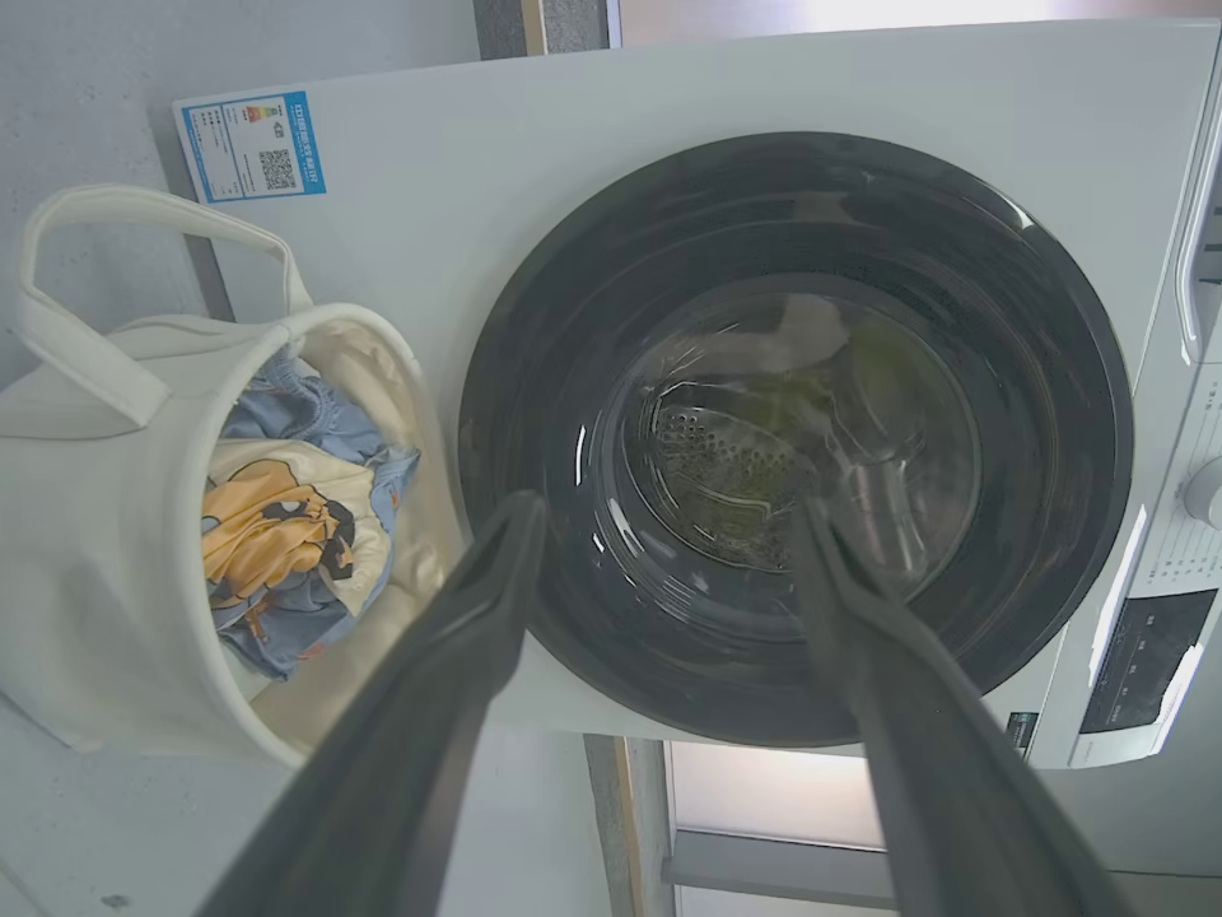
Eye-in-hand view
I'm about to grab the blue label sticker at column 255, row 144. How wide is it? Approximately 66mm.
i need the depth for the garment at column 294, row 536 Approximately 376mm.
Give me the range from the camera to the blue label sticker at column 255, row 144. Approximately 447mm.
